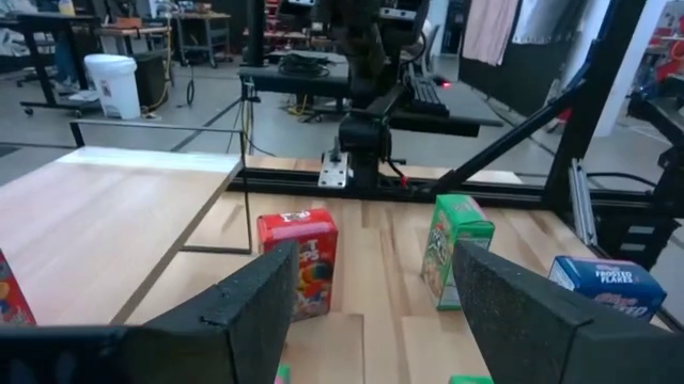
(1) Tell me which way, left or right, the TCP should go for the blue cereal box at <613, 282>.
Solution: right
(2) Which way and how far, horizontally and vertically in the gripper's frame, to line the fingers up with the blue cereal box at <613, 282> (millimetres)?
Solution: right by 212 / down by 109
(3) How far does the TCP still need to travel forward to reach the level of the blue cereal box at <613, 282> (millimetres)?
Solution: 147
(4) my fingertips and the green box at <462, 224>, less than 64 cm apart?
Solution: yep
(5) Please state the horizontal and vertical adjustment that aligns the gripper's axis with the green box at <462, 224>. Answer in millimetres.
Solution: right by 111 / down by 96
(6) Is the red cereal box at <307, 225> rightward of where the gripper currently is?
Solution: nope
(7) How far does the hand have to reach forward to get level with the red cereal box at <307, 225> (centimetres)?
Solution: 21
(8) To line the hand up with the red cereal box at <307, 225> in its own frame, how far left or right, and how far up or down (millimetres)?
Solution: left by 47 / down by 85
